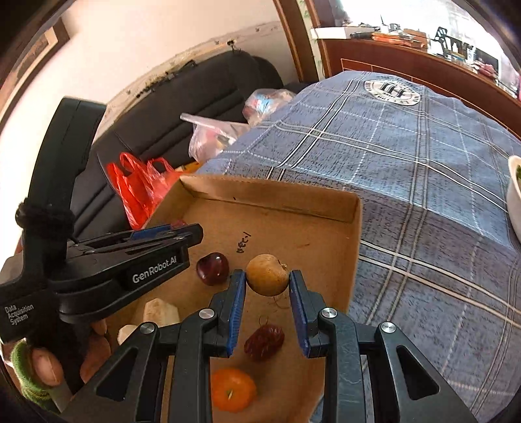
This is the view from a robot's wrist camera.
For the log: distance between the cardboard tray at (308,226) and the tan round fruit at (266,275)?
[a] 56 millimeters [b] 87 millimeters [c] 134 millimeters
=> [b]
Which is more close to camera, the tan round fruit at (266,275) or the round brown fruit at (212,267)?
[a] the round brown fruit [b] the tan round fruit
=> [b]
I need the width of the tan round fruit at (266,275). A rough figure will do.
=> 26 millimeters
